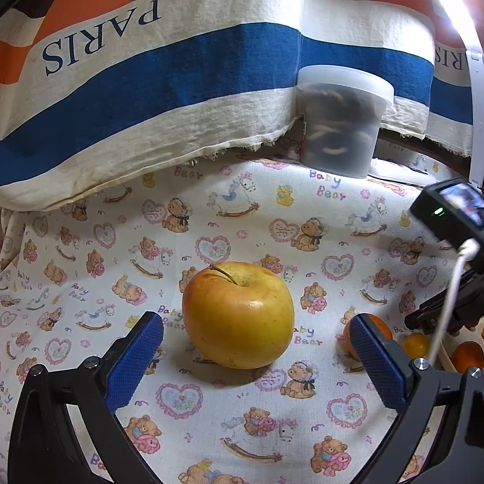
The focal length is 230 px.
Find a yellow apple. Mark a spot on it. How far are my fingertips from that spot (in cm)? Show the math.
Where the fingertips would meet: pixel (254, 308), depth ≈ 13.1 cm
Yellow apple: pixel (238, 313), depth ≈ 14.3 cm
Forward = object depth − fingertip depth = 14.3 − 13.1 = 1.2 cm
Right of the fingertips ≈ -1.0 cm
Down from the fingertips ≈ 0.7 cm
Straight-line distance = √(forward² + right² + down²) = √(1.2² + (-1.0)² + 0.7²) = 1.7 cm
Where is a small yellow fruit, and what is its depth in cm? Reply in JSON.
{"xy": [416, 345], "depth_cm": 17.4}
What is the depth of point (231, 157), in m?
0.199
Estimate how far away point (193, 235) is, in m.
0.228
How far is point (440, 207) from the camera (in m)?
0.126
